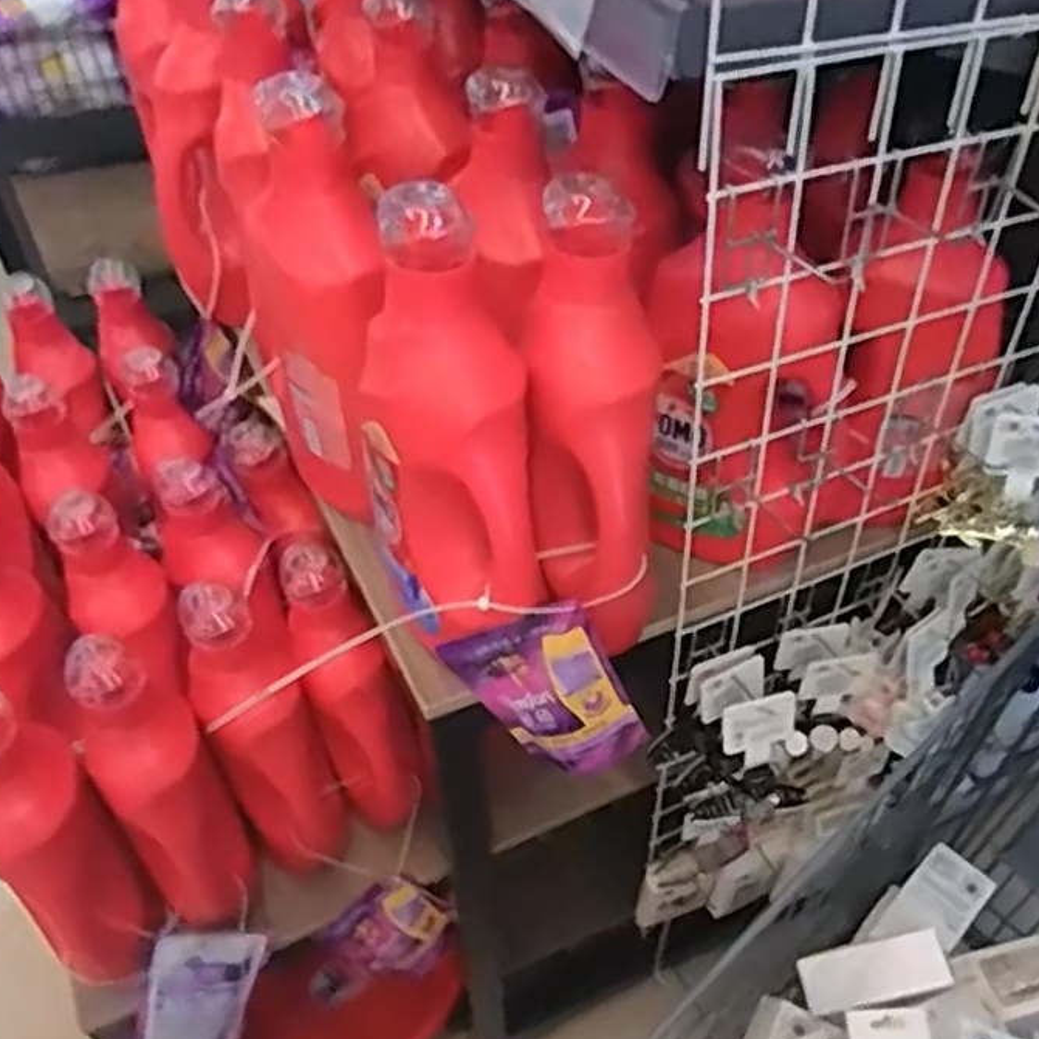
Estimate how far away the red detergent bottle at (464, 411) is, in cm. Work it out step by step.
Opposite edges: (424, 181), (464, 636)
Physical span ~ 28.7 cm
Span in the image = sqrt((464 - 424)**2 + (636 - 181)**2) = 457 px
Focal length ~ 950 px
Depth = focal length * physical span / span in the image = 950 * 28.7 / 457 = 59.7 cm
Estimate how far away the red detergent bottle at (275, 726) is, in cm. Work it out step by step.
Opposite edges: (207, 581), (309, 870)
Physical span ~ 28.0 cm
Span in the image = sqrt((309 - 207)**2 + (870 - 581)**2) = 306 px
Depth = focal length * physical span / span in the image = 950 * 28.0 / 306 = 86.9 cm
